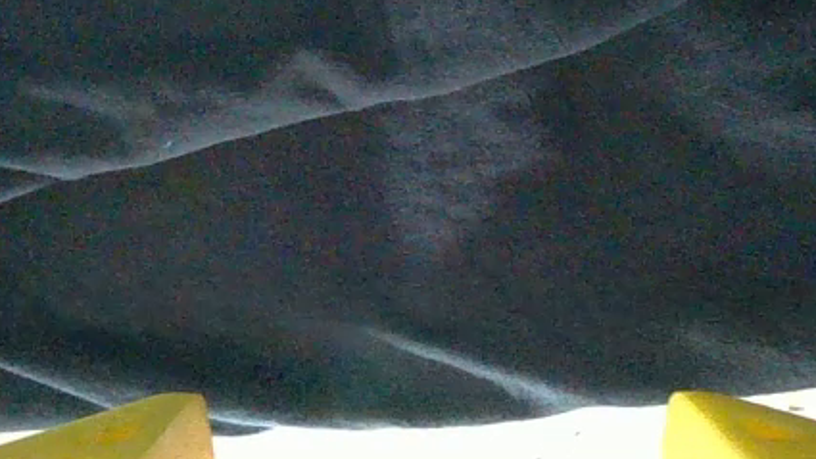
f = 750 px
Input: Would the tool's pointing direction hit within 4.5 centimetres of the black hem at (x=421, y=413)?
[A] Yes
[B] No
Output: B
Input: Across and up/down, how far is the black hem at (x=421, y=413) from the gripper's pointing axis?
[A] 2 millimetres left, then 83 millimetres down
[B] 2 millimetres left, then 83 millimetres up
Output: A
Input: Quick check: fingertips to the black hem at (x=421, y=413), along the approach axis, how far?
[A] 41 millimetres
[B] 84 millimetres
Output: B
